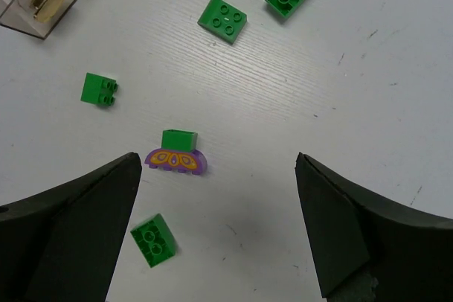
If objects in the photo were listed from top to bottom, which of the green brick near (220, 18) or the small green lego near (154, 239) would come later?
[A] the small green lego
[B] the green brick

A

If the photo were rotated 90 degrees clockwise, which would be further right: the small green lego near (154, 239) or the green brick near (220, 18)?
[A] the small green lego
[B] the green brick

B

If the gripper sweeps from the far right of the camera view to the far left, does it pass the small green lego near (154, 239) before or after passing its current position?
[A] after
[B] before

A

